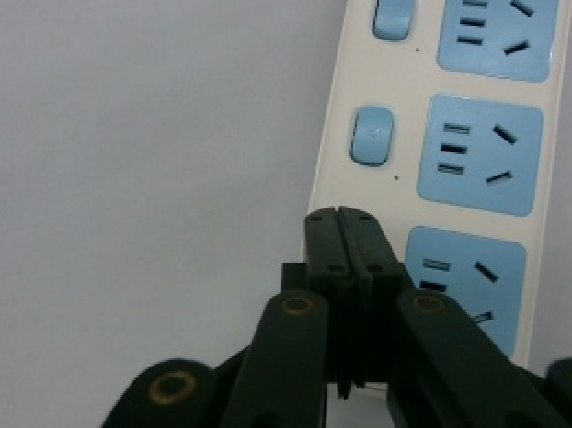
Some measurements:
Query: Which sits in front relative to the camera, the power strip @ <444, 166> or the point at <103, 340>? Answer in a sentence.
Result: In the comparison between the power strip @ <444, 166> and the point at <103, 340>, the closer to the camera is the power strip @ <444, 166>.
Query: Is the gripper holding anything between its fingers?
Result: No, its fingers are closed with nothing visible between them.
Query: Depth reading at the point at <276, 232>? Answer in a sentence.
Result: The distance between the lens and the point at <276, 232> is 15.3 cm.
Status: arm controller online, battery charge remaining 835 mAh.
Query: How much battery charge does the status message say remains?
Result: The status message says 835 mAh remains.
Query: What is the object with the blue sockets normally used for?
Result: It is used to supply electricity to several plugged-in devices at once.
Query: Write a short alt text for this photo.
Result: Black gripper above a white and blue power strip
